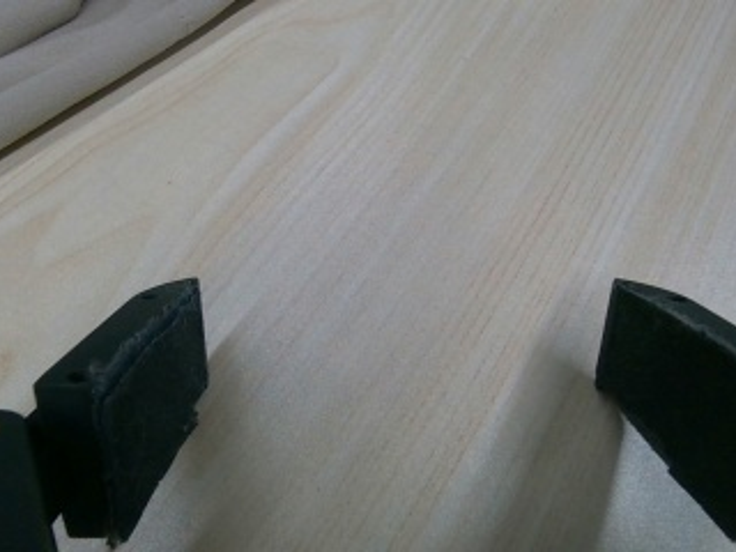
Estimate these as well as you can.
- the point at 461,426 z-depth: 101 mm
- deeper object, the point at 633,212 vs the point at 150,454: The point at 633,212
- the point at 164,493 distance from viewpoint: 94 mm
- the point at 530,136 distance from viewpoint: 138 mm
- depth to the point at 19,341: 107 mm
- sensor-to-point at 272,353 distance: 108 mm
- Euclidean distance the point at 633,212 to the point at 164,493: 125 mm
